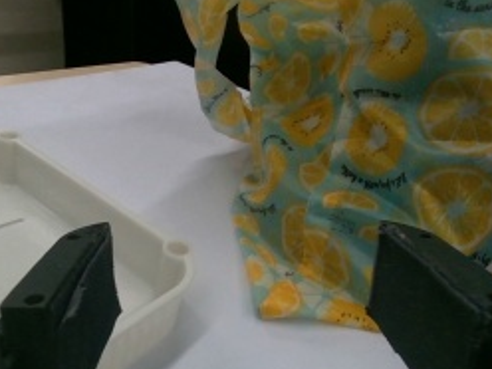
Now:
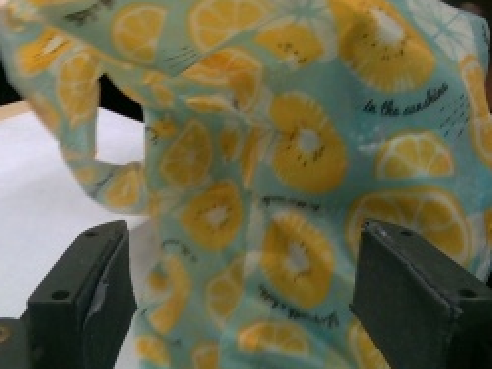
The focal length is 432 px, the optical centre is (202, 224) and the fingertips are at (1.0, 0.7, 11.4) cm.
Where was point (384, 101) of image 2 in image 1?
out of view
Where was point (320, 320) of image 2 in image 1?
[390, 182]
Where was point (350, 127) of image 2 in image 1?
[432, 19]
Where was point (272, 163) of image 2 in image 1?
[365, 64]
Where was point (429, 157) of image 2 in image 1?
[491, 46]
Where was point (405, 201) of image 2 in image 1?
[469, 81]
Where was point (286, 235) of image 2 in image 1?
[370, 121]
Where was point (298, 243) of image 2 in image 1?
[379, 124]
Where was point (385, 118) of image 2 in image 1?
[460, 12]
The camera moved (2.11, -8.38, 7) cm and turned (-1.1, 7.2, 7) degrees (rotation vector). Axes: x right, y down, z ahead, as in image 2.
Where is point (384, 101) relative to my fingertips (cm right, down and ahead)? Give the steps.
In image 1: out of view, so can't triangulate
Depth by eye ≈ 15.4 cm
Right of the camera = (x − centre x) × depth / focal length = (384 − 202) × 15.4 / 432 = 6.5 cm
Down from the camera = (y − centre y) × depth / focal length = (101 − 224) × 15.4 / 432 = -4.4 cm
From the fingertips = (right, down, depth) − fingertips = (6.5, -4.4, 15.4) − (1.0, 0.7, 11.4) = (5.5, -5.1, 4.0) cm
Between the fingers? no
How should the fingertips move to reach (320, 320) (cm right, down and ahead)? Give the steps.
In image 1: (390, 182)
Lens distortion: small
Without the rotation = (390, 182) rotated by (1.1, -7.2, -7) degrees = (322, 157)
Disparity in y = 157 − 320 = -163 px
Pixels from centre = 157 − 224 = -67 px
Depth = (focal length × move down − pixels from centre × move ahead) / disparity = (432 × (-8.38) − (-67) × 7) / (-163) = (-3620.16 − (-469)) / (-163) = -3151.16 / (-163) = 19.3 cm
Right of the camera = (x − centre x) × depth / focal length = (320 − 202) × 19.3 / 432 = 5.3 cm
Down from the camera = (y − centre y) × depth / focal length = (320 − 224) × 19.3 / 432 = 4.3 cm
From the fingertips = (right, down, depth) − fingertips = (5.3, 4.3, 19.3) − (1.0, 0.7, 11.4) = (4.3, 3.6, 7.9) cm
Between the fingers? no
